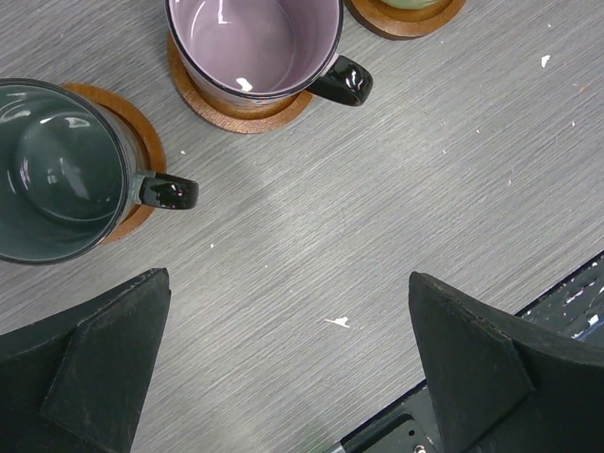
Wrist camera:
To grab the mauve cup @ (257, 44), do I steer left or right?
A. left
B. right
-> A
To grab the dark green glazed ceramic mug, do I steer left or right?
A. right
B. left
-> B
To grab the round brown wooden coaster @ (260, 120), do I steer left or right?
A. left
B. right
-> A
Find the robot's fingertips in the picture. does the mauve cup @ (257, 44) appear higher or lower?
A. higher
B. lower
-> A
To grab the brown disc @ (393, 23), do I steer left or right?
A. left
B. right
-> B
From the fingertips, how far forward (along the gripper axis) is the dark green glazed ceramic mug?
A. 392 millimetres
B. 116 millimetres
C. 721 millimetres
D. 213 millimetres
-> B
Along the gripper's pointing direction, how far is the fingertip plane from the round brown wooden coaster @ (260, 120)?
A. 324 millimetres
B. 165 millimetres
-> B
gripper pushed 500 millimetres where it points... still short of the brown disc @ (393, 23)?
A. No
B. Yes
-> A
